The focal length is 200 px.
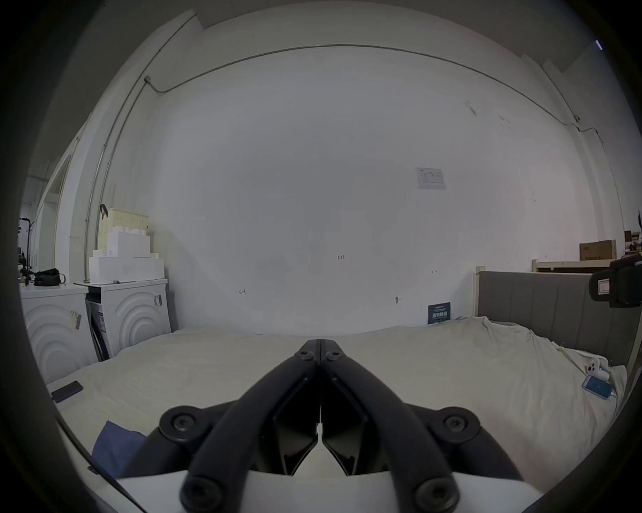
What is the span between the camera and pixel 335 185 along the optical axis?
120.6 cm

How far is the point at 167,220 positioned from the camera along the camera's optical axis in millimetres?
1277

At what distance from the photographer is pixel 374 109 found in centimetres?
121.1

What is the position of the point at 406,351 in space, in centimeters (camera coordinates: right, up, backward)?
(38.6, -42.9, -76.9)

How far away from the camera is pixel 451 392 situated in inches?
16.75

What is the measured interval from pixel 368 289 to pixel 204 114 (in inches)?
80.48

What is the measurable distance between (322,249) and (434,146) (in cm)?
116.0

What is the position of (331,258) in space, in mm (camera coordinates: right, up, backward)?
(62, -15, -1194)

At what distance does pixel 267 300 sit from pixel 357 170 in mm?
1027

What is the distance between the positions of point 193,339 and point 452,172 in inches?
80.34

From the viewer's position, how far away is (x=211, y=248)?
1.243 metres

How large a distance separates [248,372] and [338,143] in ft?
4.638

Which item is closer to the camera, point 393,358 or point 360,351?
point 393,358

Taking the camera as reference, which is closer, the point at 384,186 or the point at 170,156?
the point at 384,186

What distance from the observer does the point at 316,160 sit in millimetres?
1218

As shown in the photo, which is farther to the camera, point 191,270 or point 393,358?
point 191,270

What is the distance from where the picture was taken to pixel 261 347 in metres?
0.916

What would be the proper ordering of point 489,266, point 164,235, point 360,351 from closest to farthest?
point 360,351 < point 489,266 < point 164,235

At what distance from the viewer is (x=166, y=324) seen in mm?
1068

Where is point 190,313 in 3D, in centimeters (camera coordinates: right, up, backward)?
(-97.7, -42.8, -123.5)

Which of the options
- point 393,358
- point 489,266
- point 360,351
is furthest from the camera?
point 489,266

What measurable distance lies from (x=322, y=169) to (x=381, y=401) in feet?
4.319

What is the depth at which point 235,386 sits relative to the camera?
1.776 ft
